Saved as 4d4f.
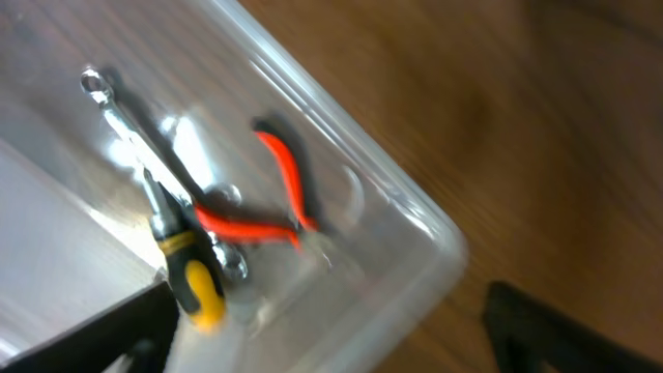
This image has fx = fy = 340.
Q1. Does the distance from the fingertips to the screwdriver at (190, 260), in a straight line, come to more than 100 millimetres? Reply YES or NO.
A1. YES

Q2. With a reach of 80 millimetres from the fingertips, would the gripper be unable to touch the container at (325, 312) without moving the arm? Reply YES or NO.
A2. YES

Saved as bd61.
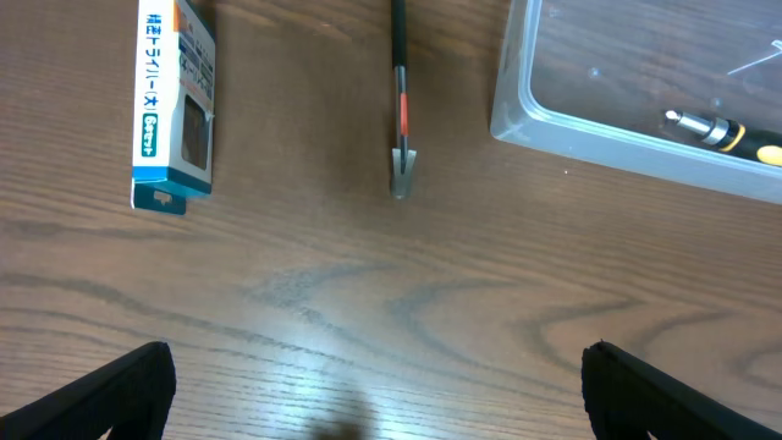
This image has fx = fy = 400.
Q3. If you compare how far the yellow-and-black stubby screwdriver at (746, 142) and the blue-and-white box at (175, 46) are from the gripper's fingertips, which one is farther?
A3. yellow-and-black stubby screwdriver

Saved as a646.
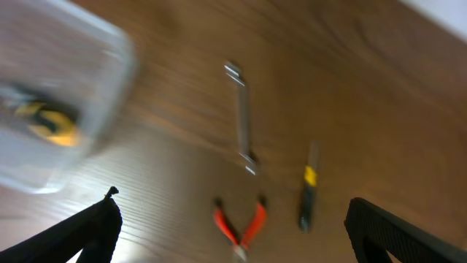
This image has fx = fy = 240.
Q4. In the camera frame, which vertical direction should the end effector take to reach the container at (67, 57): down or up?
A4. up

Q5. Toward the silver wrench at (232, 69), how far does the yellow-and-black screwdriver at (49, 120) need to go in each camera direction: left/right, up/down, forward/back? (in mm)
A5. 239 right, 77 up and 47 forward

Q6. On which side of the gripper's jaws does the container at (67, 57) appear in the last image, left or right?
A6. left

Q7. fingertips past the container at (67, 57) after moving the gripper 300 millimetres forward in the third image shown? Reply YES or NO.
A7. YES

